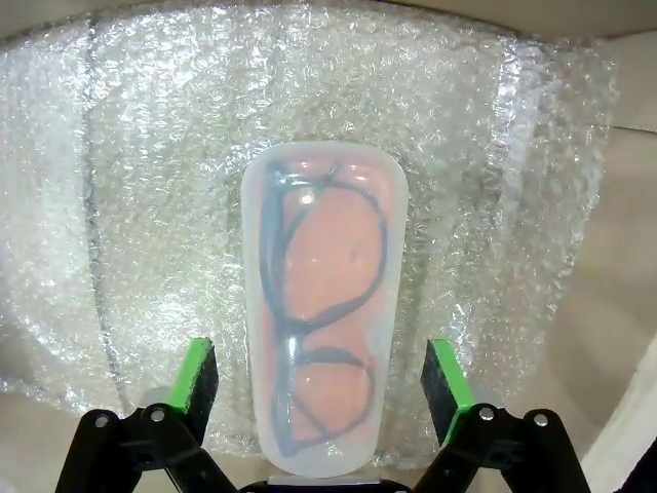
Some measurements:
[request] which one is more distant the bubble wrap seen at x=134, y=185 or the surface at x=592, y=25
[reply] The bubble wrap seen at x=134, y=185.
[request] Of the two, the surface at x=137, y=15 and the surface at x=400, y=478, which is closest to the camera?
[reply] Closer: the surface at x=137, y=15
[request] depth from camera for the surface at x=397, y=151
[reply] The depth is 5.8 inches.
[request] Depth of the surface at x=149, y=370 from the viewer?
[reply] About 7.5 inches from the camera.
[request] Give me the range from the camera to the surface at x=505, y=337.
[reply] It's about 6.1 inches away.
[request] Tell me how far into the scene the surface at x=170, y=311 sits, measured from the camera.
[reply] 7.0 inches, roughly.
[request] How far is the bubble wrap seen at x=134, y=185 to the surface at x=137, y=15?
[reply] About 3.2 inches apart.
